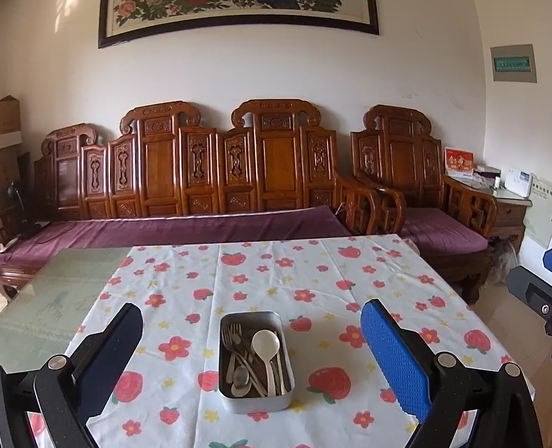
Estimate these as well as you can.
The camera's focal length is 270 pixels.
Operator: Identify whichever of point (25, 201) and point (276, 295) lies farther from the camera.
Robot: Looks like point (25, 201).
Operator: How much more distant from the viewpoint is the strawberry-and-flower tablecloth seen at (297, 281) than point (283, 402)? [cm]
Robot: Estimated 37.5 cm.
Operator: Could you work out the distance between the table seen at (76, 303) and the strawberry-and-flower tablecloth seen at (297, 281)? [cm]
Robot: 63.8 cm
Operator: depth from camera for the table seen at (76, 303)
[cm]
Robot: It's about 58.9 cm away.
